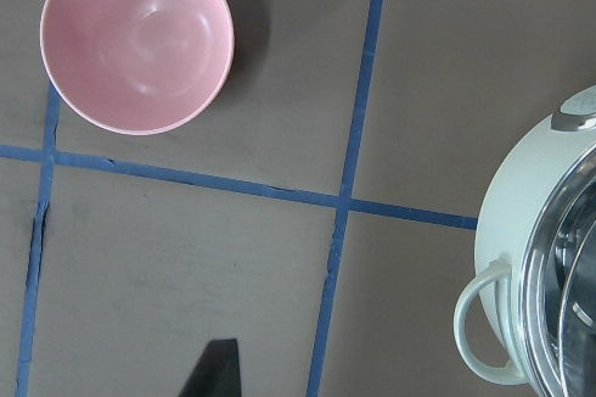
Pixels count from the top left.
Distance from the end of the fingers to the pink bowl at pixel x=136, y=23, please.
Around 36.5 centimetres.
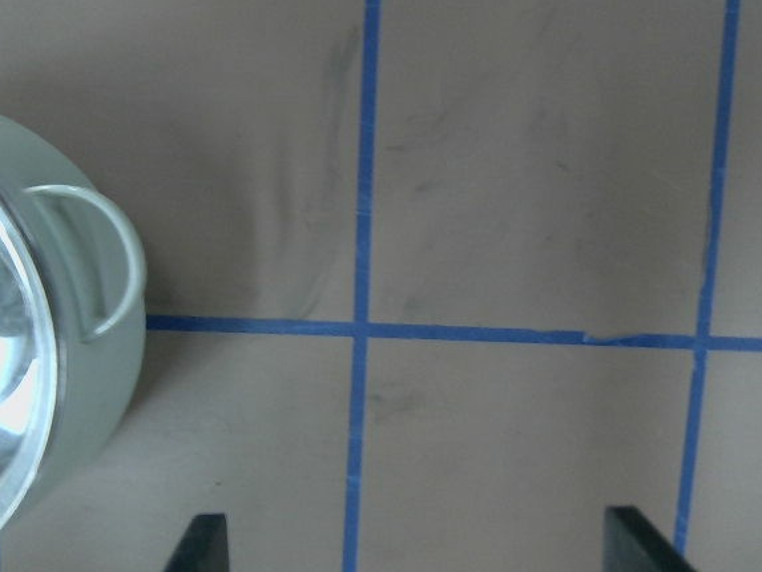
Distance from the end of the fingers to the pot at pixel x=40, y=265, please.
Around 19.7 centimetres.
